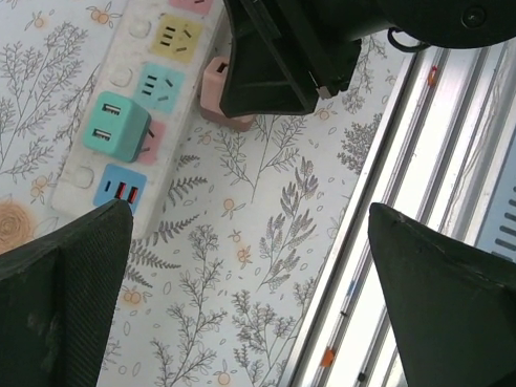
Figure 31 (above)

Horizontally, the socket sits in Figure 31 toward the left.
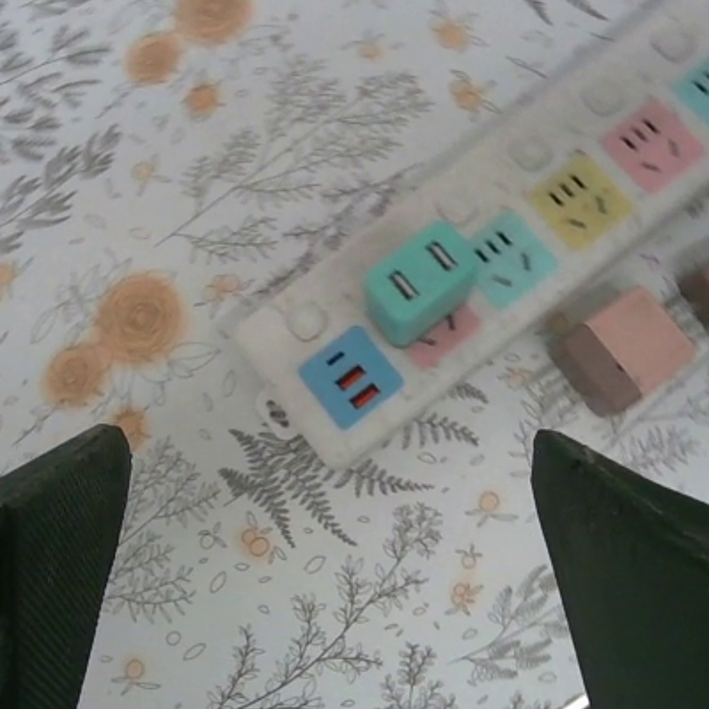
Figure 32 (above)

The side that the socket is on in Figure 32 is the right.
